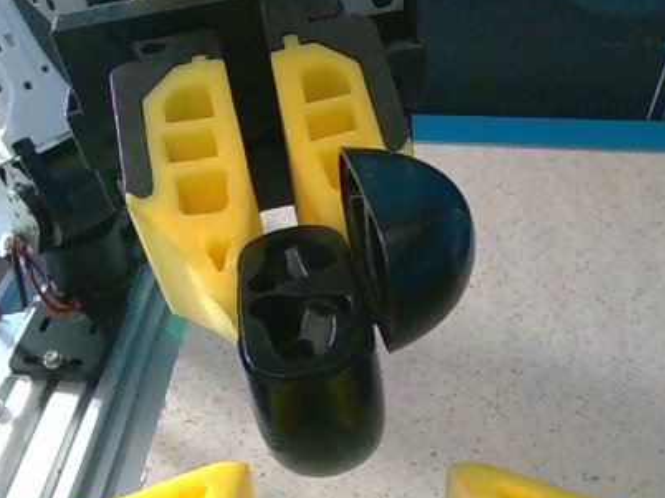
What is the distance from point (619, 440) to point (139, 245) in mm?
406

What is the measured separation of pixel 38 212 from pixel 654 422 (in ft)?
1.49

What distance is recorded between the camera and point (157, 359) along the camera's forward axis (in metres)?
0.50

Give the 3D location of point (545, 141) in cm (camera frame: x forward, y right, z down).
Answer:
(73.6, 24.2, -12.2)

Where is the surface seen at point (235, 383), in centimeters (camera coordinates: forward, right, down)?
(47.8, -7.1, 9.9)

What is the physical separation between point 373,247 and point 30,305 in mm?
511

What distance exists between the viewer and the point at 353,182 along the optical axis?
4.46 inches

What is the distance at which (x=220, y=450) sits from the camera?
17.16 inches

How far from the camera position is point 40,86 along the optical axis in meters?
0.42

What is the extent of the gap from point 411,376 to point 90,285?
25.8cm

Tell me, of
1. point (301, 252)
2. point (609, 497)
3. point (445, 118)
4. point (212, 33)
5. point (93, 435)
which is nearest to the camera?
point (301, 252)

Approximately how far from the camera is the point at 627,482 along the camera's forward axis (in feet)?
1.37

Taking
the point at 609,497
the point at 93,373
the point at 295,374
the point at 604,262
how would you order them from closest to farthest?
the point at 295,374 → the point at 609,497 → the point at 93,373 → the point at 604,262

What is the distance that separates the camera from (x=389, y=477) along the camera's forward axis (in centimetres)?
42.1

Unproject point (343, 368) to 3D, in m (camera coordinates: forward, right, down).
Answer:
(0.092, 0.002, 0.017)

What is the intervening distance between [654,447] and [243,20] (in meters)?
0.41

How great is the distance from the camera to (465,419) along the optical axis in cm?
45.5

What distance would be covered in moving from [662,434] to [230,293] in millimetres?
426

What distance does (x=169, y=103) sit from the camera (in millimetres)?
144

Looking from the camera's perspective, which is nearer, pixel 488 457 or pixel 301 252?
pixel 301 252

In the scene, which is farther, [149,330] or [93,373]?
[149,330]

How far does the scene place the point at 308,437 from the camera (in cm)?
9.8

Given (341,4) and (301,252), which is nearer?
(301,252)
